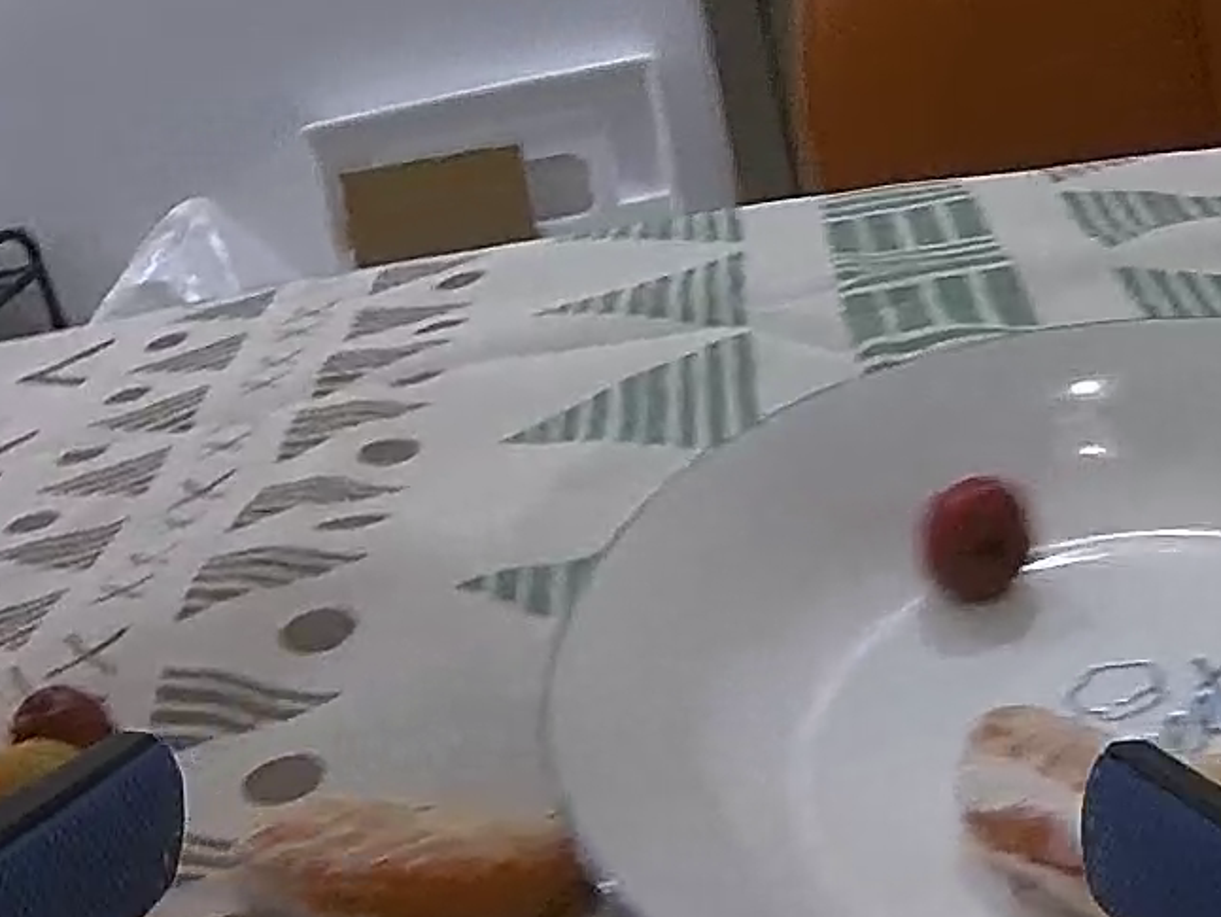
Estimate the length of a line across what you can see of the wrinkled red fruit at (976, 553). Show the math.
Actual span: about 2.6 cm
Edges: (976, 477), (976, 602)
Span in the image = 602 - 477 = 125 px
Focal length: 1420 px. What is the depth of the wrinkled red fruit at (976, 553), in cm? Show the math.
Distance = focal length * actual span / span in the image = 1420 * 2.6 / 125 = 29.5 cm
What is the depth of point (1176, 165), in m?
0.51
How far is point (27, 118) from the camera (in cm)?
188.2
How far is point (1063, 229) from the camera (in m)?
0.47
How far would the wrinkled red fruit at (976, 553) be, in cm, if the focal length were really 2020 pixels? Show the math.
Distance = focal length * actual span / span in the image = 2020 * 2.6 / 125 = 42.0 cm
